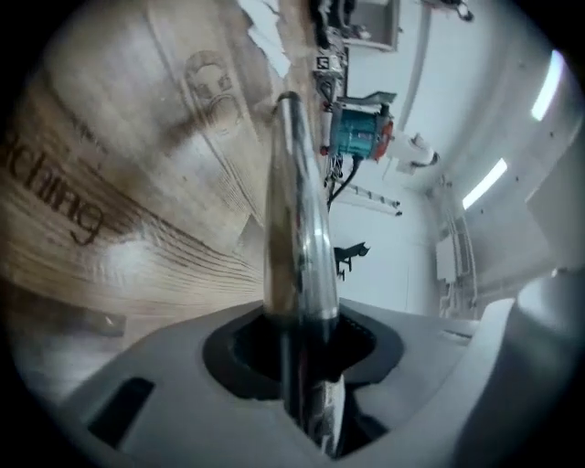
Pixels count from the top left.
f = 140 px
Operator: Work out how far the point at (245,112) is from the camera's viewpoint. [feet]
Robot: 0.5 feet
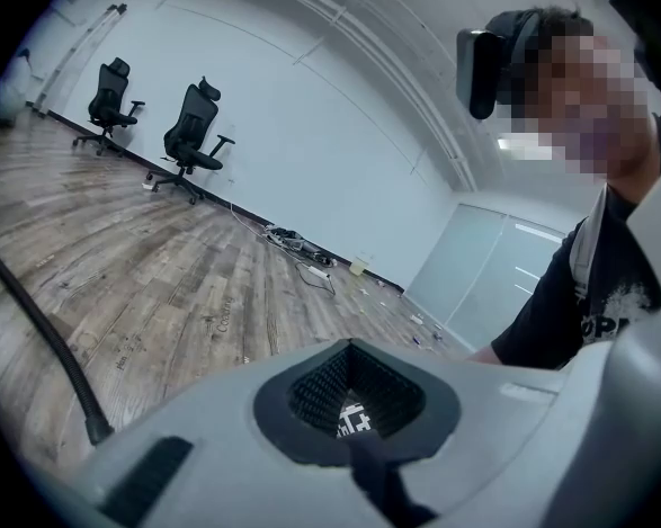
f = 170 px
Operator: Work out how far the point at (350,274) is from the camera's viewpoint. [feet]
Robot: 8.0 feet
